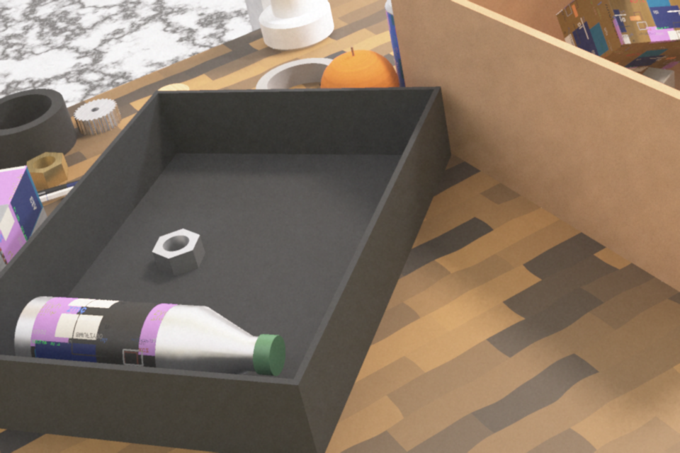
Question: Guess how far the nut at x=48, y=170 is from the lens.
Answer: 117.4 centimeters

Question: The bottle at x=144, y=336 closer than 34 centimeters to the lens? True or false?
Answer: false

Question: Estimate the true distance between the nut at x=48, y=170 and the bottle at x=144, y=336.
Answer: 39.4 centimeters

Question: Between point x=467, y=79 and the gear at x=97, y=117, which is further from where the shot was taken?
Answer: the gear at x=97, y=117

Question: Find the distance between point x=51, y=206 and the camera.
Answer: 115.3 centimeters

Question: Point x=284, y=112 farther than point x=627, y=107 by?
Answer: 29.2 centimeters

